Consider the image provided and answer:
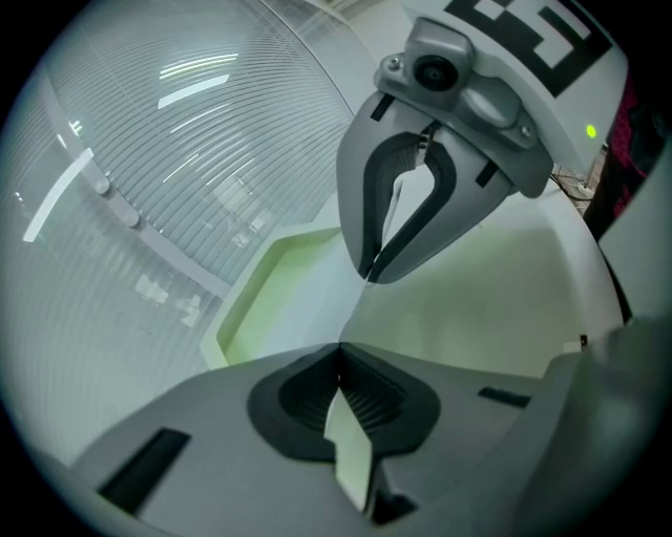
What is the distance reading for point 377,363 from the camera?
7.8cm

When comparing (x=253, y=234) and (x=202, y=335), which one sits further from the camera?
(x=253, y=234)

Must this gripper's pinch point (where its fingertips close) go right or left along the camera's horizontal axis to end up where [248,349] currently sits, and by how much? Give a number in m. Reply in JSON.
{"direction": "left", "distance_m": 0.149}

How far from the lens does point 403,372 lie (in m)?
0.063

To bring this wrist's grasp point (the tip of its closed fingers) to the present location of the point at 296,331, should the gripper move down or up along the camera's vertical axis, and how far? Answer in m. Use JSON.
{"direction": "down", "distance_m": 0.035}

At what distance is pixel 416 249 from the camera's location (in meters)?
0.089

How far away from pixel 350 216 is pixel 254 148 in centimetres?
41.0

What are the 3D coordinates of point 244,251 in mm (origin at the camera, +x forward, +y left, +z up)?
(322, 206, 38)

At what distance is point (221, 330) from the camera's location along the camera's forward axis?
0.716ft

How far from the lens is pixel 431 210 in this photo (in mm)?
79

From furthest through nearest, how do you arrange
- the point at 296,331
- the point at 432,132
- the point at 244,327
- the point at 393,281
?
the point at 244,327
the point at 296,331
the point at 393,281
the point at 432,132

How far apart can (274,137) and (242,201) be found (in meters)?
0.226

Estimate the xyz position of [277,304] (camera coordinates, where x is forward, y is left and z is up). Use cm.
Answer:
(25.2, 9.9, -6.1)

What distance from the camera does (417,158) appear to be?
0.092 metres

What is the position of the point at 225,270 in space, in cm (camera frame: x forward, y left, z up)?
(29.1, 23.3, -0.4)

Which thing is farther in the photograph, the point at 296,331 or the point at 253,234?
the point at 253,234

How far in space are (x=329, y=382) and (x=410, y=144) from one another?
156mm

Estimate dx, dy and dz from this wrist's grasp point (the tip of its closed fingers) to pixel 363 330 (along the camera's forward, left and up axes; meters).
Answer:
(0.069, -0.024, -0.021)

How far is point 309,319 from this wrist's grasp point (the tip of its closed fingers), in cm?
11.2

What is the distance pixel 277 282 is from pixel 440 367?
0.271 m

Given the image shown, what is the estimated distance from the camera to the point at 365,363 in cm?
8.0

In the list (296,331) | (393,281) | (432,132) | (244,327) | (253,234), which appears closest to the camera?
(432,132)

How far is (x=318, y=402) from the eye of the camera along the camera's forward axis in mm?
77

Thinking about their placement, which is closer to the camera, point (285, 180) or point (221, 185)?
point (221, 185)

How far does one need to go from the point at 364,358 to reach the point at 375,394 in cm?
2.4

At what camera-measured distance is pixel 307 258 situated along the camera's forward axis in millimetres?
279

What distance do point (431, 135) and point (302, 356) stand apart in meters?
0.147
